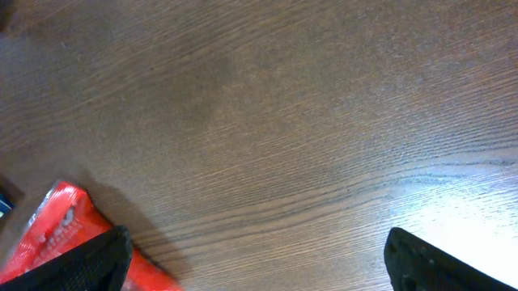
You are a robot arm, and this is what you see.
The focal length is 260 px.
### Is the red snack packet found on the right side of the jaws from the camera's view?
(A) No
(B) Yes
A

### how far in front of the tool tip is the red snack packet, along the approach
(A) 0.13 m
(B) 0.19 m
A

